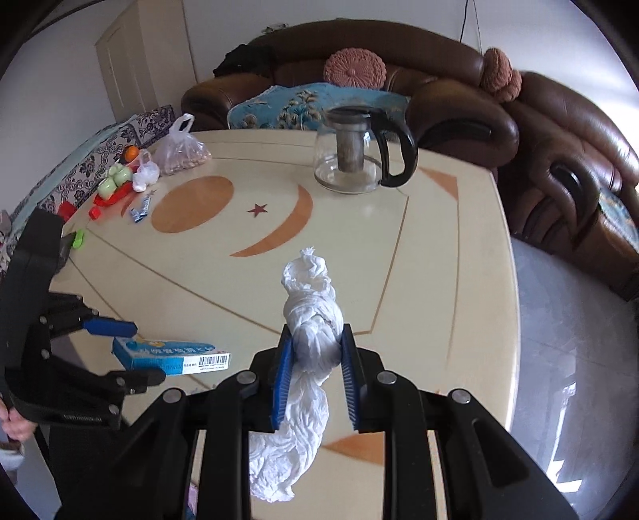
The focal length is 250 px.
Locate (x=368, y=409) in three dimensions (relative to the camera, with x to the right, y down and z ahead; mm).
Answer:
(16, 43, 66)

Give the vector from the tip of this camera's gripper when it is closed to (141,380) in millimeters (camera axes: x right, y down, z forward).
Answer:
(-135, 49, 11)

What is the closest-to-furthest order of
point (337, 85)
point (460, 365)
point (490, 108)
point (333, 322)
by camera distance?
point (333, 322) → point (460, 365) → point (490, 108) → point (337, 85)

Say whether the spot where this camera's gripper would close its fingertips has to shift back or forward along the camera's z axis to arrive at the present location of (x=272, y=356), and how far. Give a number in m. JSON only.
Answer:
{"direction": "back", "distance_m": 0.037}

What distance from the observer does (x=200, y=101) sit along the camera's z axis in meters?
1.13

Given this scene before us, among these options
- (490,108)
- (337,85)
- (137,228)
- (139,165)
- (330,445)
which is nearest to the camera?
(330,445)

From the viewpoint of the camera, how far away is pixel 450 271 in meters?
0.32

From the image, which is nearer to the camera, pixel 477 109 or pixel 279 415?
pixel 279 415

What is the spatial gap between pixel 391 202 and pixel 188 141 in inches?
21.72

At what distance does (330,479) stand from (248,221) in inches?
15.65

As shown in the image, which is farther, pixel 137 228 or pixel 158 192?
pixel 158 192

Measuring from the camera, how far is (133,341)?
18.9 centimetres

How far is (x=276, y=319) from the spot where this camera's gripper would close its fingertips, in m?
0.18

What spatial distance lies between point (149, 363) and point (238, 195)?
382 millimetres

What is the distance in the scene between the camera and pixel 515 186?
2.735 feet

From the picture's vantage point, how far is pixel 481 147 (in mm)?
726

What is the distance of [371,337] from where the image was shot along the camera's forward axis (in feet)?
0.90

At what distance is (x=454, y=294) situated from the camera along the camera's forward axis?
29.9cm

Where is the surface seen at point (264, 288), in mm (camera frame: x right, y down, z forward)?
(-69, 26, 326)

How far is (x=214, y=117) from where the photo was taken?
1.20 metres

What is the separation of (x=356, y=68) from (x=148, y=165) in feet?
3.97

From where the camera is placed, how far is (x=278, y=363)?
85mm

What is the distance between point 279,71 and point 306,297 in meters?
1.82

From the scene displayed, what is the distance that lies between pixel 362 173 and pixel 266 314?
0.983 feet

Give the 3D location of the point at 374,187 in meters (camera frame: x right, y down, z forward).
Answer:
(0.107, -0.150, 0.426)

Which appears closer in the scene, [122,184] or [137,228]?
[137,228]

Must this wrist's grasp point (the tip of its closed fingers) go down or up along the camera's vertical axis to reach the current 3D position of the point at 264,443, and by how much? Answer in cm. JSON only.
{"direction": "down", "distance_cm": 4.0}
